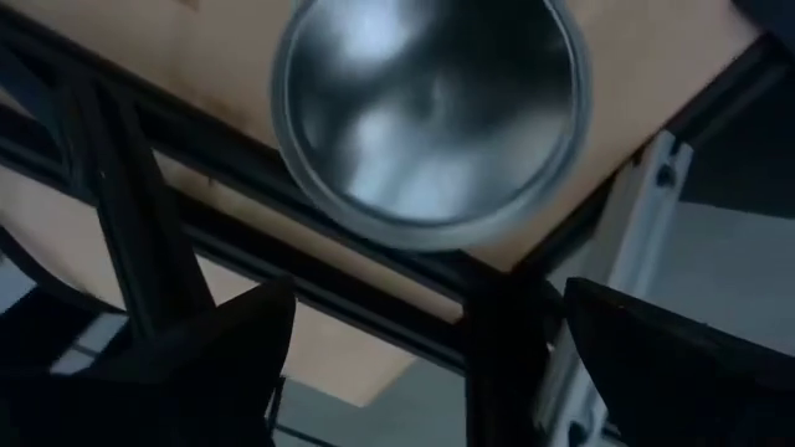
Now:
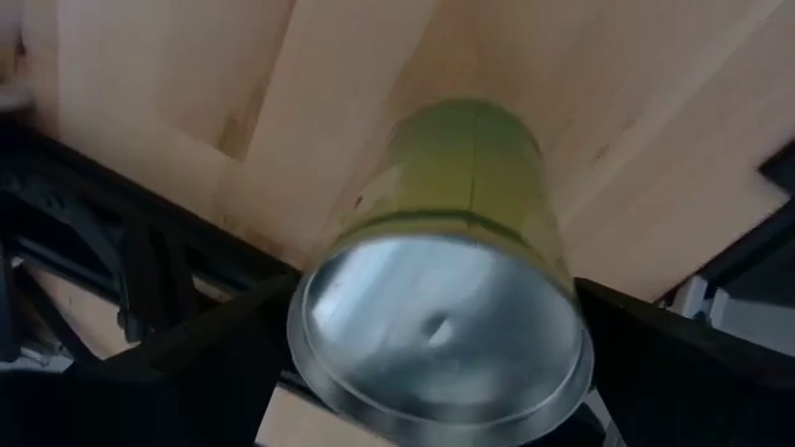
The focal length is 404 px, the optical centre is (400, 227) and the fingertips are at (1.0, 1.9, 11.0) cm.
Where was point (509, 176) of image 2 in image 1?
out of view
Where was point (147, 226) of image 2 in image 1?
[90, 80]
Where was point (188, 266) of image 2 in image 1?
[142, 130]
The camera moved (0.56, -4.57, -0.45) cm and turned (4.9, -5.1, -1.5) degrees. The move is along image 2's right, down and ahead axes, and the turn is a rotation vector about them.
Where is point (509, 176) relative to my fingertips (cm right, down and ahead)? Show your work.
Match in image 1: out of view, so can't triangulate
Estimated depth ≈ 10.1 cm
Right of the camera = (x − centre x) × depth / focal length = (509 − 400) × 10.1 / 404 = 2.7 cm
Down from the camera = (y − centre y) × depth / focal length = (176 − 227) × 10.1 / 404 = -1.3 cm
From the fingertips = (right, down, depth) − fingertips = (2.7, -1.3, 10.1) − (1.0, 1.9, 11.0) = (1.7, -3.2, -0.9) cm
If I closed now, would that point be between the fingertips? no
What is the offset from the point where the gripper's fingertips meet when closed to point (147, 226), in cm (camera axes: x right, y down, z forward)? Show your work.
Match in image 1: (90, 80)
Lens distortion: small
Without the rotation = (90, 80) rotated by (-4.9, 5.1, 1.5) degrees = (154, 119)
Parallax in y = 119 − 226 = -107 px
Pixels from centre = 119 − 227 = -108 px
Depth = (focal length × move down − pixels from centre × move ahead) / parallax = (404 × (-4.57) − (-108) × (-0.45)) / (-107) = (-1846.28 − 48.6) / (-107) = -1894.88 / (-107) = 17.7 cm
Right of the camera ≈ -11.2 cm
Down from the camera ≈ 0.0 cm
From the fingertips = (right, down, depth) − fingertips = (-11.2, 0.0, 17.7) − (1.0, 1.9, 11.0) = (-12.2, -1.9, 6.7) cm
If I closed now, would that point be between the fingertips? no
